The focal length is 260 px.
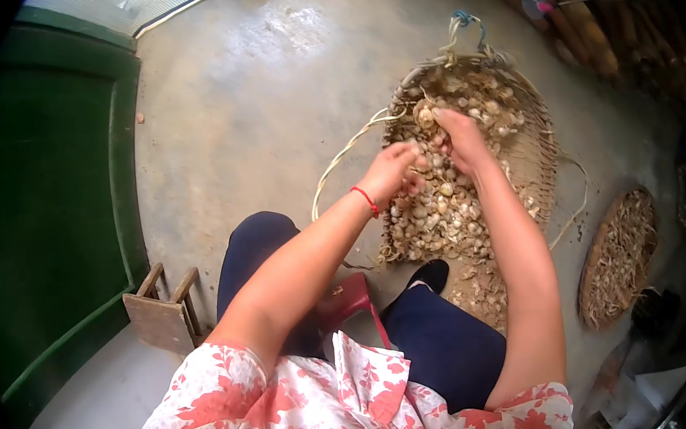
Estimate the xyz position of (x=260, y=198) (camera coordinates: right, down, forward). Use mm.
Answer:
(-200, -40, 610)

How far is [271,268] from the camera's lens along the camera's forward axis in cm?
30.0

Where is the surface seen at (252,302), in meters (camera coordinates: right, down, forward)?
(-0.103, 0.098, 0.271)

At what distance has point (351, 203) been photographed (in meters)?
0.345

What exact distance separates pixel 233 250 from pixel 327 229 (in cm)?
15.5

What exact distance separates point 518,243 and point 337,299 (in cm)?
33.6

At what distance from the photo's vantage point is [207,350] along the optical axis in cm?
19.6

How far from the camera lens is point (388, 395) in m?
0.202

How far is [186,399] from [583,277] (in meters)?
0.965

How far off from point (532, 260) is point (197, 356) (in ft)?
1.290

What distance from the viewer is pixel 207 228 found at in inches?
24.41

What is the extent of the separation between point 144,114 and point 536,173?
106.2 cm

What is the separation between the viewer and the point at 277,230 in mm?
384

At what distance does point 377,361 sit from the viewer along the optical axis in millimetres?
251

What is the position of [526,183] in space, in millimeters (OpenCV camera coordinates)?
(434, -77, 505)

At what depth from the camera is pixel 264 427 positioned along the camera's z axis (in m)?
0.150

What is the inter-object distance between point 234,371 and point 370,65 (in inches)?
23.47

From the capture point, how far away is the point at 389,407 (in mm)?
187
